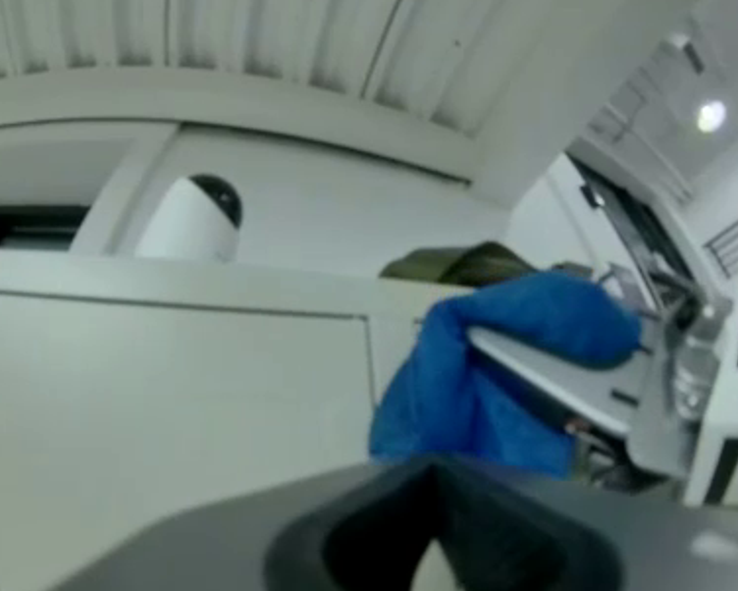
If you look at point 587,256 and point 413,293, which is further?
point 587,256

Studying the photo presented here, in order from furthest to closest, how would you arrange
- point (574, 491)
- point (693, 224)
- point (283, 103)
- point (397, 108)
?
point (693, 224)
point (397, 108)
point (283, 103)
point (574, 491)

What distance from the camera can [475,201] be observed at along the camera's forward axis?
3.766ft

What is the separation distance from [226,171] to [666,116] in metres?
5.486

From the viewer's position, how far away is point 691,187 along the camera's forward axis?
128.48 inches

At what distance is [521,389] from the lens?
132 mm

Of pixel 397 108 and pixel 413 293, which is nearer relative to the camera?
pixel 413 293

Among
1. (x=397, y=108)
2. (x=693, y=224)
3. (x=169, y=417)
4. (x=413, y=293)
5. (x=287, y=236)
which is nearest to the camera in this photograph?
(x=169, y=417)

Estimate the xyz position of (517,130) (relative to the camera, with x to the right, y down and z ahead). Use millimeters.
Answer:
(534, -637, 947)

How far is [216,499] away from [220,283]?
112 mm

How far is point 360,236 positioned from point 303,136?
0.460m

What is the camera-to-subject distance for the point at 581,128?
85.1 centimetres

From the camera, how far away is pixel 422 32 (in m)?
0.832

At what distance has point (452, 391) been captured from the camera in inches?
5.59

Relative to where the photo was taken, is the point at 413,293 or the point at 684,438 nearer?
the point at 684,438

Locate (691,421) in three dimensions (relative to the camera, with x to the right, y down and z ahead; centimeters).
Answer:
(12.6, 5.1, 6.9)

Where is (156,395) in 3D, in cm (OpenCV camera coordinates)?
(-10.6, 4.7, 13.0)

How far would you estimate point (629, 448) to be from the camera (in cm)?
7.8

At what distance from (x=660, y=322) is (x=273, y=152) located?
42.84 inches

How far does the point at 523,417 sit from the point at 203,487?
0.157 meters

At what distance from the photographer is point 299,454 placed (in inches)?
5.31

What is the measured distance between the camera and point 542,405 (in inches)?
4.80

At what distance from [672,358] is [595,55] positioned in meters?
1.115
